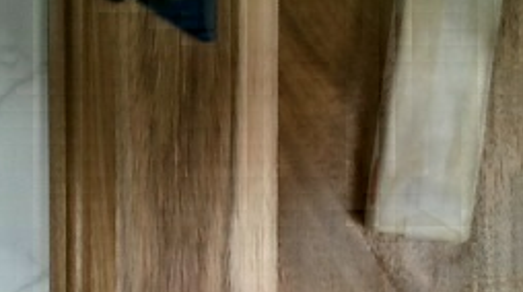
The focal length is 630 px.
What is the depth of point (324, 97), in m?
0.243
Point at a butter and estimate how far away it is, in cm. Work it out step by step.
Location: (433, 95)
Opposite edges: (383, 90), (487, 104)
Span in the image = √((487 - 383)² + (104 - 90)²) = 105 px
Actual span ≈ 3.5 cm
Distance = focal length × actual span / span in the image = 630 × 3.5 / 105 = 21.0 cm
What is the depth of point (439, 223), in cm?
21.8
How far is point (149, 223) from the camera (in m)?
0.251
